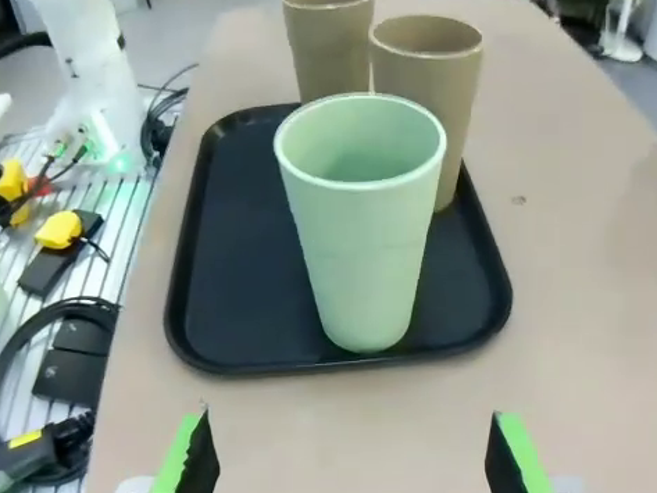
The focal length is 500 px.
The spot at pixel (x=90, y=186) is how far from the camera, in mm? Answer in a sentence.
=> The spot at pixel (x=90, y=186) appears at a camera distance of 754 millimeters.
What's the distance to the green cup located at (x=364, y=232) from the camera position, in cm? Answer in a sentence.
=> From the lens, the green cup located at (x=364, y=232) is about 24.9 centimeters away.
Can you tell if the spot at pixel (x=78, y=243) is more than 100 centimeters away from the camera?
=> no
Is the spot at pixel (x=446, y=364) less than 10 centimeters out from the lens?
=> no
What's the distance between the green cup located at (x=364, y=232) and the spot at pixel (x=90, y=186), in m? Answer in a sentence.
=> As the crow flies, the green cup located at (x=364, y=232) to the spot at pixel (x=90, y=186) is 0.653 meters.
